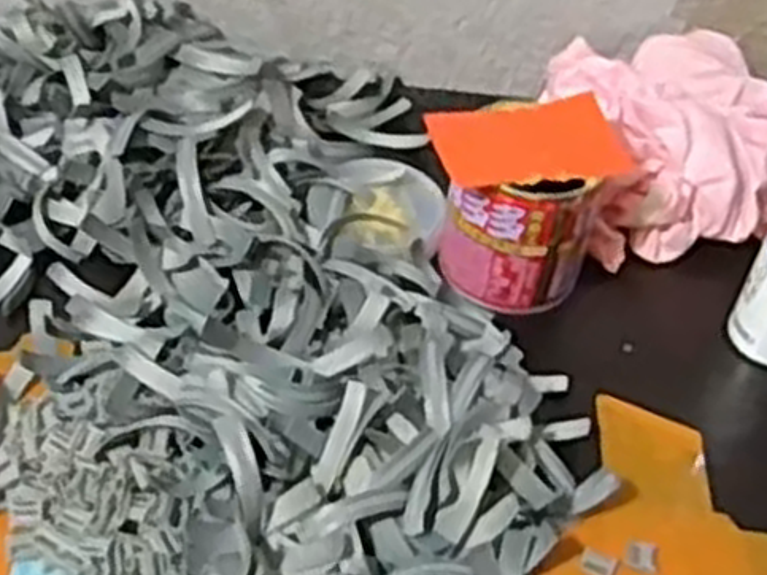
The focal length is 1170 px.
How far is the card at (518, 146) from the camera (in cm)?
50.3
